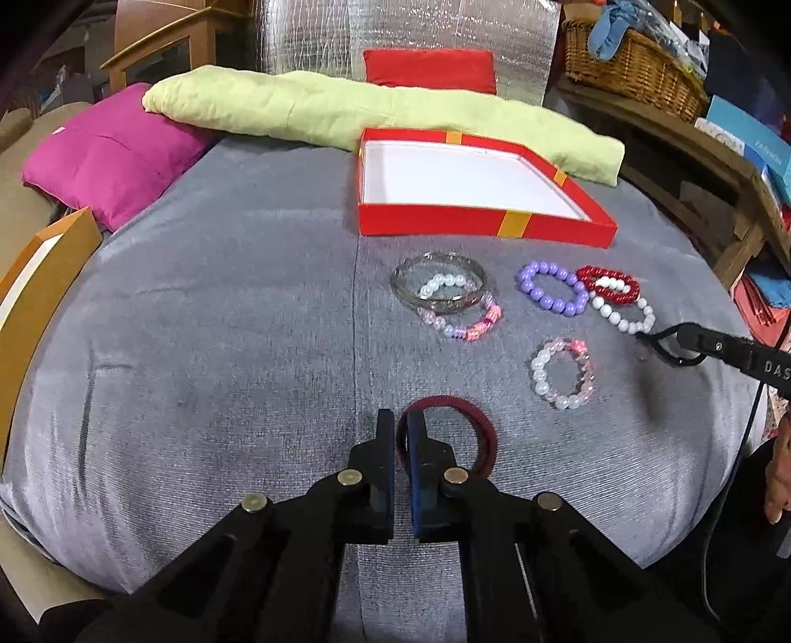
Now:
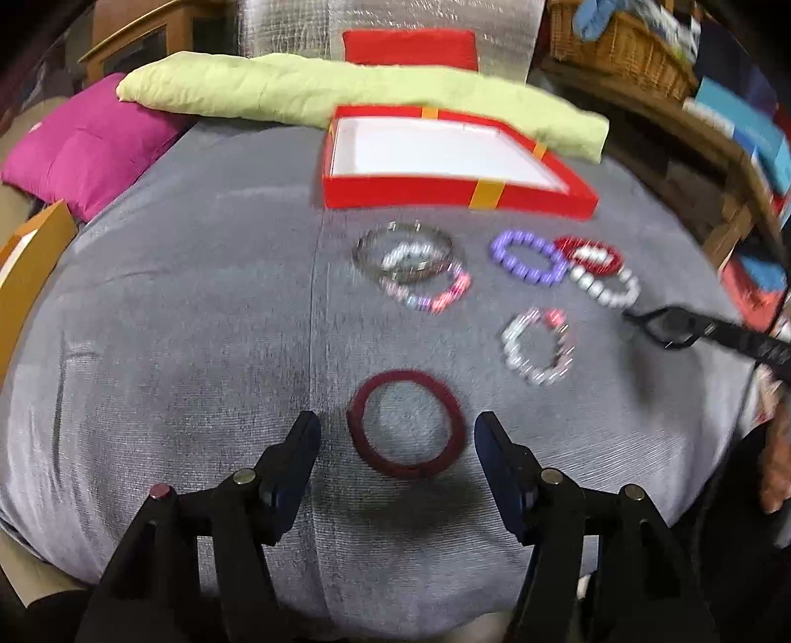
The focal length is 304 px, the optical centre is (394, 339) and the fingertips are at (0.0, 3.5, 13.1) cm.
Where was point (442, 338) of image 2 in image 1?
[477, 366]
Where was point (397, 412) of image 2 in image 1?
[436, 435]
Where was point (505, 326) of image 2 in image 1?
[533, 354]
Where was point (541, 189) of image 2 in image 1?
[564, 218]
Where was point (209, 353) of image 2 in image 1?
[251, 373]
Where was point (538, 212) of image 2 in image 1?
[561, 241]
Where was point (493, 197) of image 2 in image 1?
[520, 226]
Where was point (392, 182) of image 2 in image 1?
[426, 212]
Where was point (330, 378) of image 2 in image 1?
[375, 402]
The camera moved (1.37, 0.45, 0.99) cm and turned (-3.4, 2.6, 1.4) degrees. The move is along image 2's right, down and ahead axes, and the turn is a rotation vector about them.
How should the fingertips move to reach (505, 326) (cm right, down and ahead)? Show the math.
In image 1: (533, 354)
Lens distortion: too large to triangulate
Depth by eye ≈ 16.1 cm
Right of the camera ≈ 6.1 cm
Down from the camera ≈ -0.7 cm
Offset = (right, down, depth) - fingertips = (6.1, -0.7, 16.1) - (0.0, 3.5, 13.1) = (6.1, -4.2, 3.0) cm
Between the fingers? no
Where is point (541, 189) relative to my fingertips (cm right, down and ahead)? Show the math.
In image 1: (564, 218)
Lens distortion: too large to triangulate
Depth by eye ≈ 22.0 cm
Right of the camera ≈ 12.8 cm
Down from the camera ≈ -13.1 cm
Offset = (right, down, depth) - fingertips = (12.8, -13.1, 22.0) - (0.0, 3.5, 13.1) = (12.8, -16.6, 8.9) cm
Between the fingers? no
